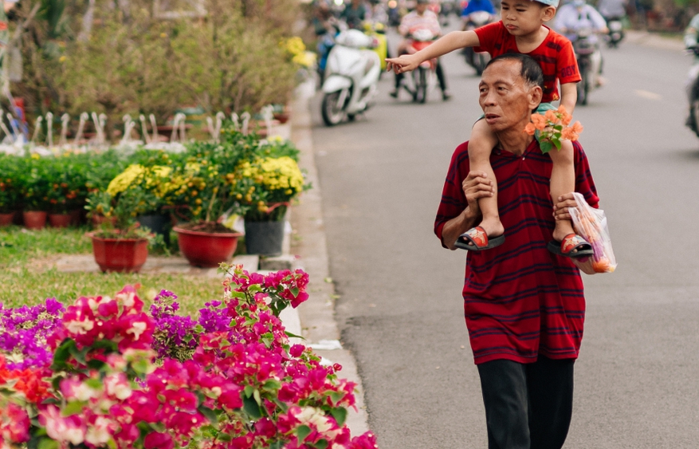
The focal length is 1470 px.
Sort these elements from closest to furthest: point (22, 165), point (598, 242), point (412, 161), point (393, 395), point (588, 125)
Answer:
point (598, 242), point (393, 395), point (22, 165), point (412, 161), point (588, 125)

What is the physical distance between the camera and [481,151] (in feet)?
15.2

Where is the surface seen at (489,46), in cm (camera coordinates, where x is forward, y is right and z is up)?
(497, 46, 59)

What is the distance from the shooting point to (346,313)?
8877mm

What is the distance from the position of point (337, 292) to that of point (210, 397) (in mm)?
5608

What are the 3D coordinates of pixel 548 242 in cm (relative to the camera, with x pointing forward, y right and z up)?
(465, 62, -6)

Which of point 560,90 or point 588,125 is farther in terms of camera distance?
point 588,125

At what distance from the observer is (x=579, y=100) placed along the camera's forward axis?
23.4 metres

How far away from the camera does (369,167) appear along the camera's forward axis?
16.1 metres

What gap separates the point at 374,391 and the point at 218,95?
931 cm

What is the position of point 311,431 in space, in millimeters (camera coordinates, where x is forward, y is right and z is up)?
(3934, -103, -553)

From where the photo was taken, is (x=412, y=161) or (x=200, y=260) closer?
(x=200, y=260)

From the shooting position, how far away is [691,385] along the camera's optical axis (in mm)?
7025

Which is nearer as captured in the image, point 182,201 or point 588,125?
point 182,201

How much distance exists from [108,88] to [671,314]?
8.41m

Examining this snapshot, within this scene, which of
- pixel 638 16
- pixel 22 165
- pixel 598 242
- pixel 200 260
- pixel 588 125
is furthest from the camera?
pixel 638 16

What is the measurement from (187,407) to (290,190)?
6423mm

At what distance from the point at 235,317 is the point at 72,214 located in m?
6.60

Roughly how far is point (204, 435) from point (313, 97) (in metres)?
22.6

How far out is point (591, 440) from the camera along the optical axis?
20.2ft

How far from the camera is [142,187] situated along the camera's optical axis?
9888mm

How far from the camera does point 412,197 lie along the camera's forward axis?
13845 mm

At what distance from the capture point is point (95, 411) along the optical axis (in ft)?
11.2
